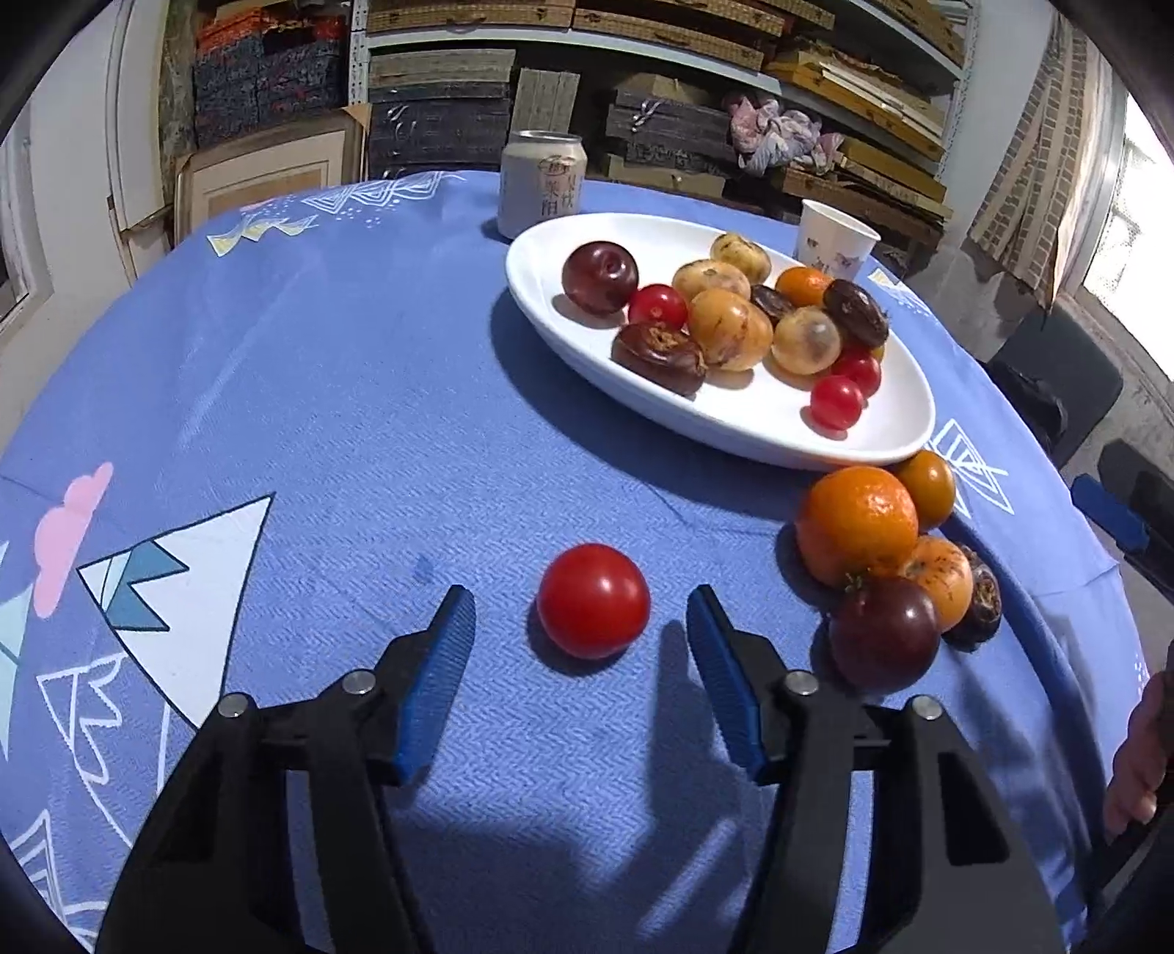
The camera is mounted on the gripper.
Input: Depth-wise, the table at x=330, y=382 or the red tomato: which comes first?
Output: The red tomato
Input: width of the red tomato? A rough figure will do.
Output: ~3 centimetres
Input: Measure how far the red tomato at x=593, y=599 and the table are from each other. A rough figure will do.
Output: ~16 centimetres
